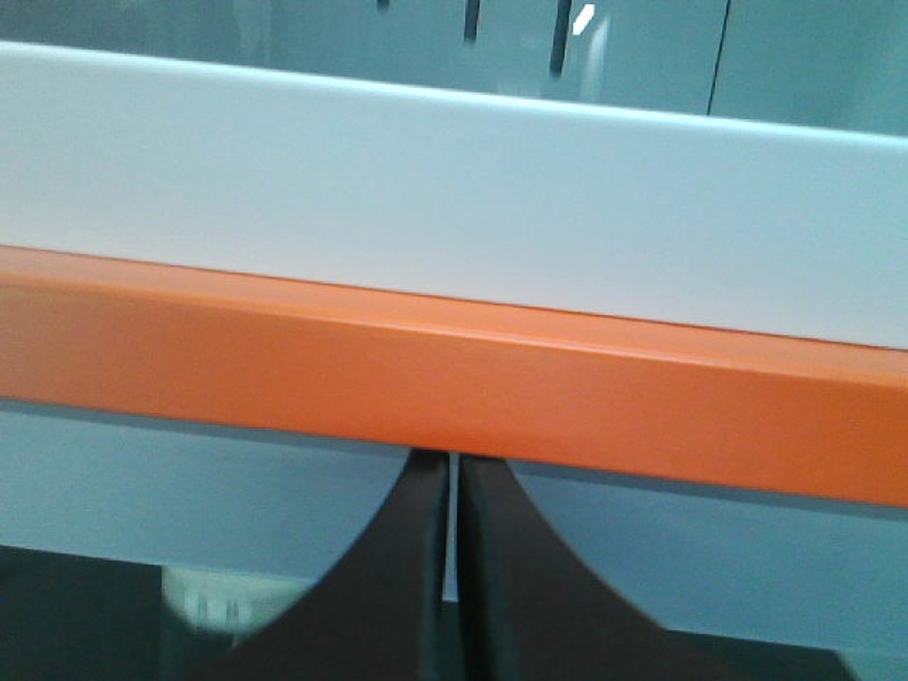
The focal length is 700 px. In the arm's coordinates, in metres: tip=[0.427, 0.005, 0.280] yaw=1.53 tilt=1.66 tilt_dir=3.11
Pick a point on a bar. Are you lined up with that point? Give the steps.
Bar: pixel (454, 375)
Spot straight below the gripper: (457, 492)
Offset right in the picture ≈ -0.003 m
Offset up in the picture ≈ -0.004 m
Picture right, in the arm's axes = (cos(yaw), sin(yaw)) = (cos(1.53), sin(1.53)) = (0.041, 0.999)
Picture up, in the arm's axes = (-sin(yaw), cos(yaw)) = (-0.999, 0.041)
Move = offset right × picture right + offset up × picture up = -0.003 × (0.041, 0.999) + (-0.004) × (-0.999, 0.041) = (0.004, -0.003) m
Target = tip + move = (0.427, 0.005) + (0.004, -0.003) = (0.431, 0.002) m
Distance to move = √(0.004² + (-0.003)²) = 0.005 m
Lined up (within 0.02 m)? 0.005 < 0.02, so yes
